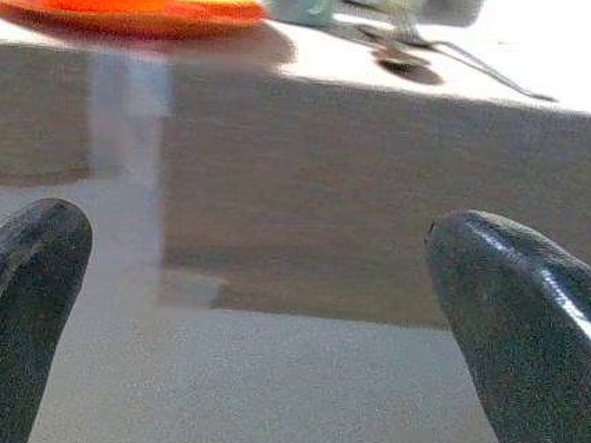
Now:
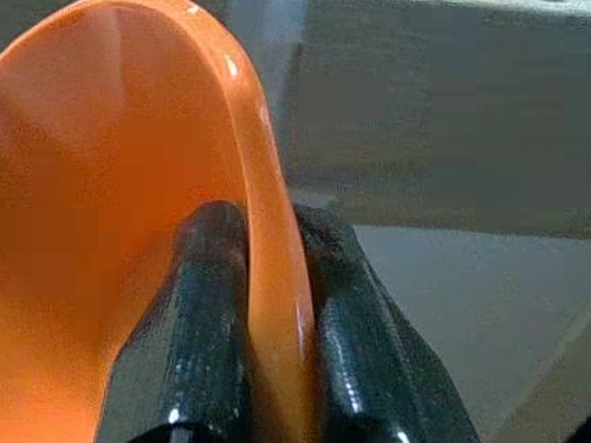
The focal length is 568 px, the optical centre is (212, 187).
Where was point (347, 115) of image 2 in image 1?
[223, 192]
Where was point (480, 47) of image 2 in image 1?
[350, 126]
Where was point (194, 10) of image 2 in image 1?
moved
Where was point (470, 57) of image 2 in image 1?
[341, 135]
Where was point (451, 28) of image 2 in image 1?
[317, 105]
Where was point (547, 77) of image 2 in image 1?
[423, 157]
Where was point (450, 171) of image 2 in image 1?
[341, 253]
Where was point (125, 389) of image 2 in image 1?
on the gripper
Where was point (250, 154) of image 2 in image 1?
moved
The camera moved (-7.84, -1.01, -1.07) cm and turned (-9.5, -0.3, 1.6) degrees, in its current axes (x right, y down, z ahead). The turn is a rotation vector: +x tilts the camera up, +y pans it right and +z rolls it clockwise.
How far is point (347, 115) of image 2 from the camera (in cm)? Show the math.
In image 1: (223, 192)
Lens distortion: small
Corrected for the turn = (223, 192) rotated by (9.5, 0.3, -1.6) degrees = (225, 97)
Parallax in x = 225 - 347 = -122 px
Pixels from centre = 225 - 212 = 13 px
Depth = (focal length × move right - pixels from centre × move ahead) / parallax = (568 × (-7.84) - 13 × (-1.07)) / (-122) = (-4453.12 - (-13.91)) / (-122) = -4439.21 / (-122) = 36.4 cm
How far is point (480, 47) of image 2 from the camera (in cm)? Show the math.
In image 1: (350, 126)
Lens distortion: small
Corrected for the turn = (350, 126) rotated by (9.5, 0.3, -1.6) degrees = (355, 24)
Parallax in x = 355 - 480 = -125 px
Pixels from centre = 355 - 212 = 143 px
Depth = (focal length × move right - pixels from centre × move ahead) / parallax = (568 × (-7.84) - 143 × (-1.07)) / (-125) = (-4453.12 - (-153.01)) / (-125) = -4300.11 / (-125) = 34.4 cm
